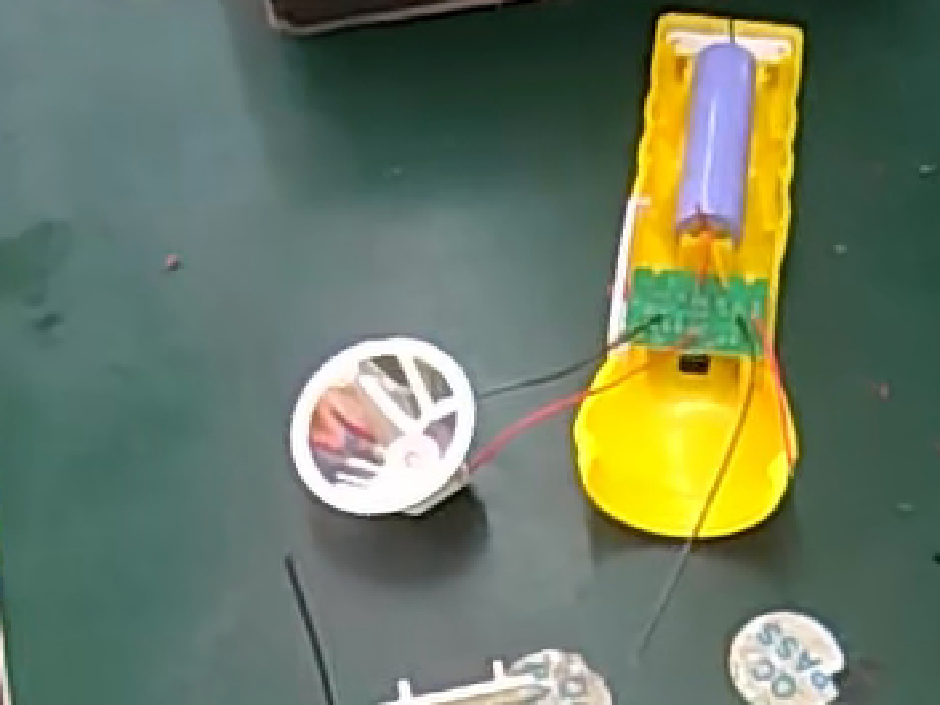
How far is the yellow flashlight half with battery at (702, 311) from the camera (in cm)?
41.4
